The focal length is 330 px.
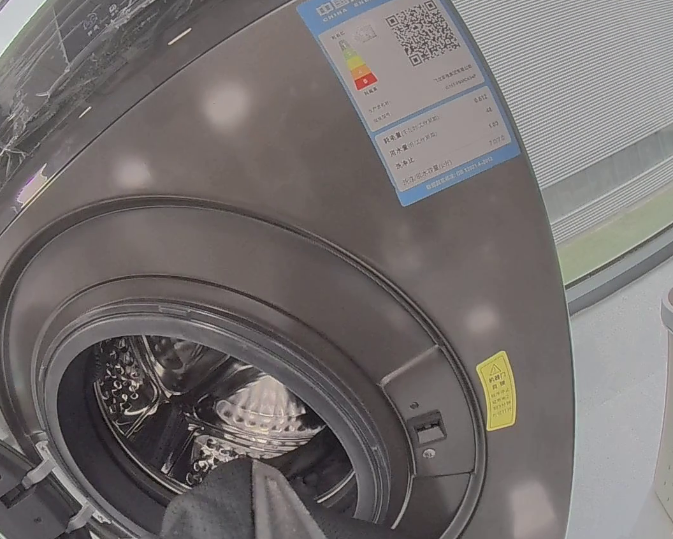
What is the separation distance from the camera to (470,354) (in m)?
0.183

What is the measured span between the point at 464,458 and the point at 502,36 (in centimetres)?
24.5

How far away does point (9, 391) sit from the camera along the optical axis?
0.213 m

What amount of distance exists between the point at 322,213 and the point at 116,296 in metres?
0.146

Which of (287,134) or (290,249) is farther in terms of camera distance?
(290,249)

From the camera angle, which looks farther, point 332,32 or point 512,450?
point 512,450

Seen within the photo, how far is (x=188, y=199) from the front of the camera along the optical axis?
0.162 meters

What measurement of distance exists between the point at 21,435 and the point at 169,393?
1.069 feet

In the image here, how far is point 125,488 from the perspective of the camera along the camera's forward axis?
0.907ft

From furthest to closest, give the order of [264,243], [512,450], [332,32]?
[512,450], [264,243], [332,32]

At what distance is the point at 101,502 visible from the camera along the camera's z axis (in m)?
0.245

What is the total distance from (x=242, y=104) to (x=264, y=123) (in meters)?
0.015

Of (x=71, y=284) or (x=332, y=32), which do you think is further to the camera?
(x=71, y=284)

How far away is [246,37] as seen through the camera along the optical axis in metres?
0.138

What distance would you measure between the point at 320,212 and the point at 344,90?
0.059m

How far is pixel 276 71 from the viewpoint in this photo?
144 millimetres

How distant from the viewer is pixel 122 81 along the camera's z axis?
0.140 m

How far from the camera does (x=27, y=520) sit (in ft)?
0.602

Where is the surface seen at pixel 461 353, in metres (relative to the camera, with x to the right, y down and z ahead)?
(0.071, 0.045, 0.183)

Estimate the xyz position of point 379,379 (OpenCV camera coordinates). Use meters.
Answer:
(0.027, 0.064, 0.196)

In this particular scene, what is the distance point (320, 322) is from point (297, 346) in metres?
0.020

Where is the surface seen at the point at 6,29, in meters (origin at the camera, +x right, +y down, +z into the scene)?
(-0.215, -0.182, 0.127)

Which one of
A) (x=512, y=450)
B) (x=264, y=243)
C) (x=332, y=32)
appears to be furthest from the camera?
(x=512, y=450)
